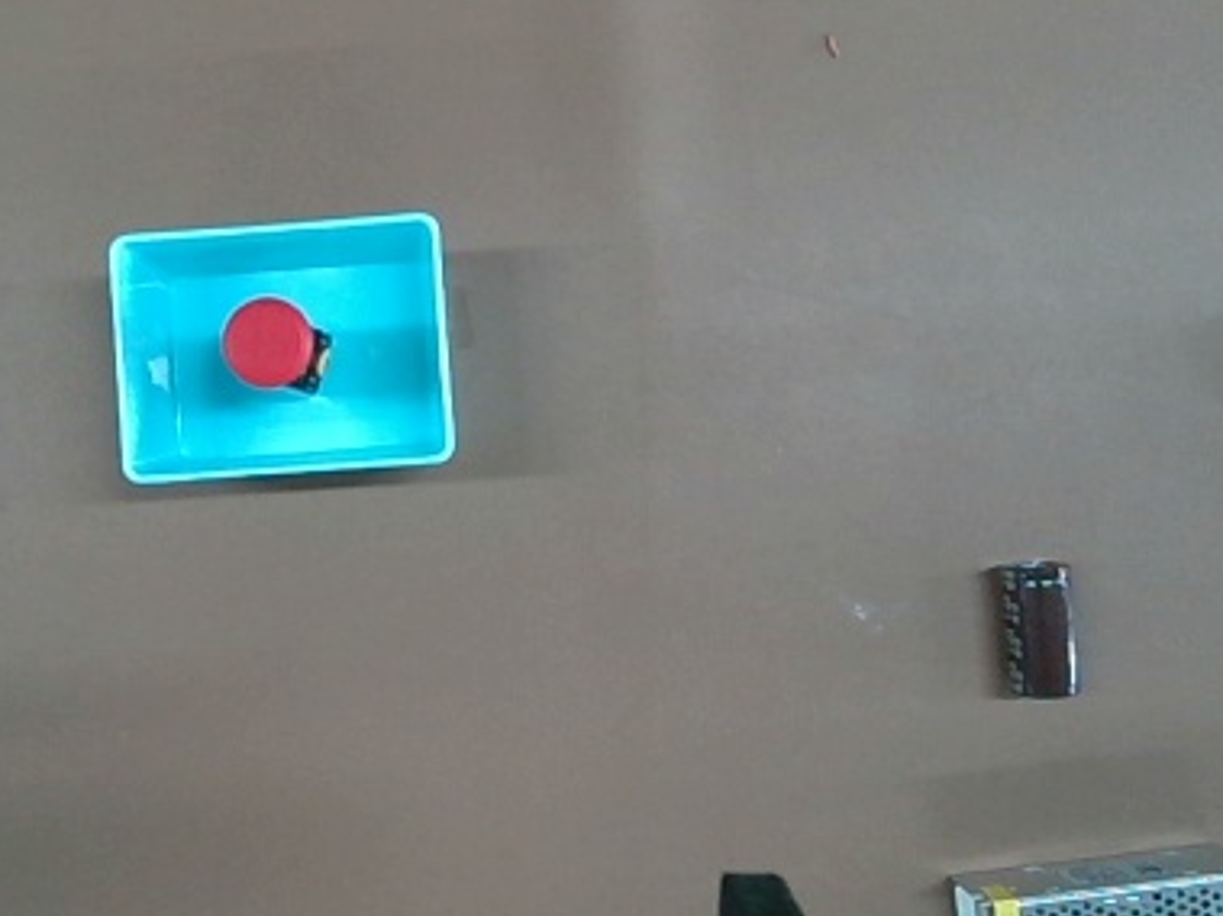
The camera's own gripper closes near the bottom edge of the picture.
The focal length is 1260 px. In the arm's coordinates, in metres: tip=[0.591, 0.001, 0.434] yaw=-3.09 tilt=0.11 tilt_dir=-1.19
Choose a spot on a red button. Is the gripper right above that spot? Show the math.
Red button: pixel (272, 343)
Spot straight below the gripper: (449, 576)
Error right in the image ≈ -0.074 m
Error up in the image ≈ 0.108 m
Image right, in the arm's axes = (cos(yaw), sin(yaw)) = (cos(-3.09), sin(-3.09)) = (-0.999, -0.052)
Image up, in the arm's axes = (-sin(yaw), cos(yaw)) = (0.052, -0.999)
Move = error right · image right + error up · image up = -0.074 · (-0.999, -0.052) + 0.108 · (0.052, -0.999) = (0.080, -0.104) m
New position = tip + move = (0.591, 0.001) + (0.080, -0.104) = (0.671, -0.103) m
Distance to move = √(0.080² + (-0.104)²) = 0.131 m
Lined up (within 0.02 m)? 0.131 ≥ 0.02, so no
